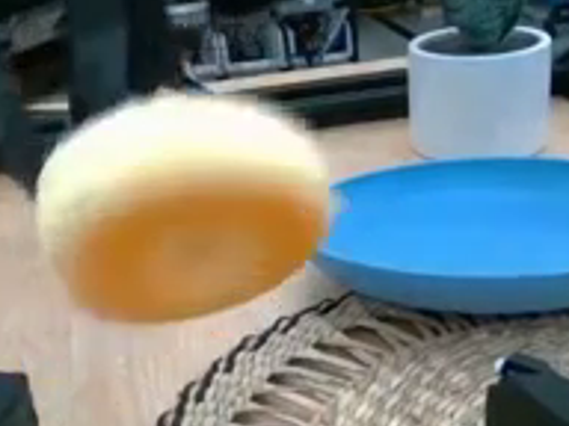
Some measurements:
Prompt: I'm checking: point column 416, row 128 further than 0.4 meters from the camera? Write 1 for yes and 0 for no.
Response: 1

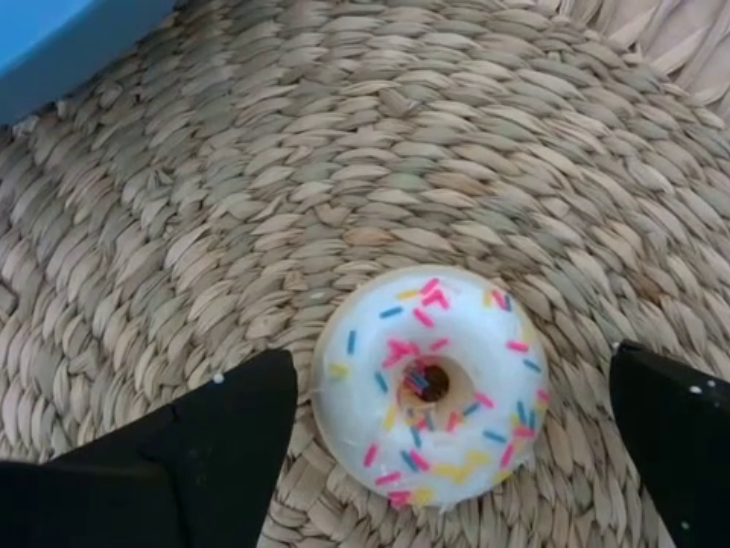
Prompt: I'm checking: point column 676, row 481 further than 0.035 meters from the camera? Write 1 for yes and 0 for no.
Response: 1

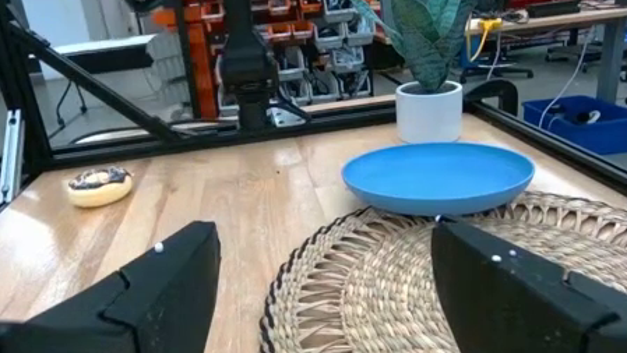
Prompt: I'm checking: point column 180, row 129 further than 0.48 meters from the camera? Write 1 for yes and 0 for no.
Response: 1

